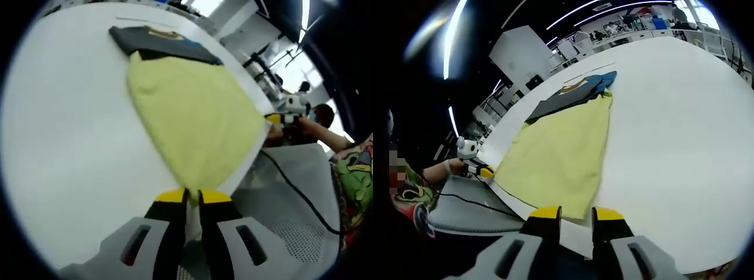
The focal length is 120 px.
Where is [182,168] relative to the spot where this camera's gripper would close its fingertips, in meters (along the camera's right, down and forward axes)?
(-0.007, -0.016, 0.007)

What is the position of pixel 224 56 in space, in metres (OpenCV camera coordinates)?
(0.166, -0.402, 0.513)

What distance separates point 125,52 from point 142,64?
0.166 feet

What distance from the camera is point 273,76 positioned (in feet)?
2.053

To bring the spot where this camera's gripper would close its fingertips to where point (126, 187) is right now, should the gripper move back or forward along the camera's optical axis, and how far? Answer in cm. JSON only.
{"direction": "back", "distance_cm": 3.0}

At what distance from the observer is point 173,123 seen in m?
0.151

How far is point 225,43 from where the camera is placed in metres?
3.093

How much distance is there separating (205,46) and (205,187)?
1.755 feet

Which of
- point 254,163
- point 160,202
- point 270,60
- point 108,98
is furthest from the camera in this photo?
point 270,60

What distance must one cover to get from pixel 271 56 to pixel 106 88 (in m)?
1.178

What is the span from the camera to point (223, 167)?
168 mm

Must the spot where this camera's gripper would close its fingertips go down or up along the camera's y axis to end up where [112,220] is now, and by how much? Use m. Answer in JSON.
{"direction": "down", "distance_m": 0.021}

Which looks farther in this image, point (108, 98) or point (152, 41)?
point (152, 41)

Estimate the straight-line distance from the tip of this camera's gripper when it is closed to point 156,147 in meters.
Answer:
0.053

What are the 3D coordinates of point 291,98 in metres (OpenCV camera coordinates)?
(0.359, -0.139, 0.320)

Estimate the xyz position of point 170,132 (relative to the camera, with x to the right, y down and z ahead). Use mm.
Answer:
(-25, -6, 144)

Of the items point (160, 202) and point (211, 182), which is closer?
point (160, 202)

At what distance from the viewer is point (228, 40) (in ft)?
9.921

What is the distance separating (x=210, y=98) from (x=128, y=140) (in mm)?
168

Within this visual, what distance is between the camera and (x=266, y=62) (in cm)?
67.3

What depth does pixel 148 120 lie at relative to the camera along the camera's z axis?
0.439ft

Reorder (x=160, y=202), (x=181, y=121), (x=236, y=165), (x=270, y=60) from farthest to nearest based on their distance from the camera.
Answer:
(x=270, y=60) → (x=236, y=165) → (x=181, y=121) → (x=160, y=202)

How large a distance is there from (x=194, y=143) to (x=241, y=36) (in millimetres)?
4868

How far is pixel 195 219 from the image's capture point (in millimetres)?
116

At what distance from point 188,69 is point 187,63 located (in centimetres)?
2.6

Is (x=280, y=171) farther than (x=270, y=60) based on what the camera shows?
No

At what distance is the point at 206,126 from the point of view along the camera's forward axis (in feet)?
0.604
